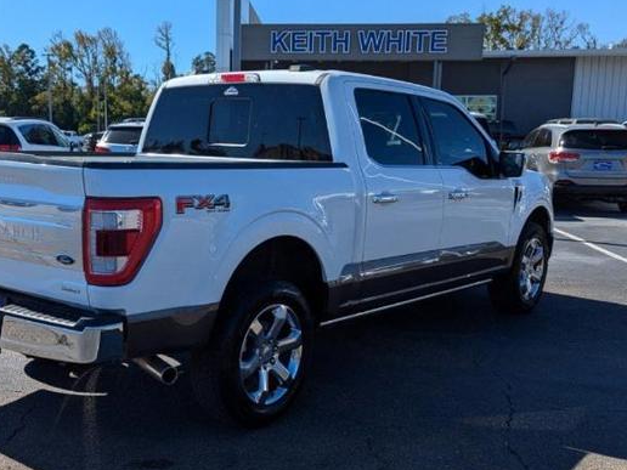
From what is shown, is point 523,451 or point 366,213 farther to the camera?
point 366,213

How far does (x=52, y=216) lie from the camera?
12.2 ft

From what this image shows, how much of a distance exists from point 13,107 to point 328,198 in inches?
2621

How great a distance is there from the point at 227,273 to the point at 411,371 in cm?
213

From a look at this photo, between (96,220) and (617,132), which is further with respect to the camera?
(617,132)

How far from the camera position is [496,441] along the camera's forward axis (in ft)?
14.9

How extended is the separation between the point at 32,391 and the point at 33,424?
0.56m

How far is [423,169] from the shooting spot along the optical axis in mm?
5849

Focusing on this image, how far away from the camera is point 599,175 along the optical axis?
16.1m

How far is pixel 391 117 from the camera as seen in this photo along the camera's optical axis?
574 cm

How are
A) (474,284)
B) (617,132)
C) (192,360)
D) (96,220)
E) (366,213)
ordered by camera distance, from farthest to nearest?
(617,132), (474,284), (366,213), (192,360), (96,220)

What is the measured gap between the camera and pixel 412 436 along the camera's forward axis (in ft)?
14.9

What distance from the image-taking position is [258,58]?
23.3 meters

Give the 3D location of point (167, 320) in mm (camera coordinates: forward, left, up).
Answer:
(3850, 726, -422)

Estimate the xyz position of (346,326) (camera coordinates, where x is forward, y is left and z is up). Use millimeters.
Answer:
(6999, -284, -802)

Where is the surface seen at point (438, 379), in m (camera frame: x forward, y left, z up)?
(5.62, -0.86, -1.01)

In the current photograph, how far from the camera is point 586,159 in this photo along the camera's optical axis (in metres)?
16.0

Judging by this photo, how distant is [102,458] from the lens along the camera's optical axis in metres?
4.03

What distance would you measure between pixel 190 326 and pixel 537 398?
8.30 feet

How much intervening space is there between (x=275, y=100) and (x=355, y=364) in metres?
2.00

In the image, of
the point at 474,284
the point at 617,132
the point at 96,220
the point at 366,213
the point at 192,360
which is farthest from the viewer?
the point at 617,132

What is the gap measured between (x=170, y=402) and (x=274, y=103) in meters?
2.12
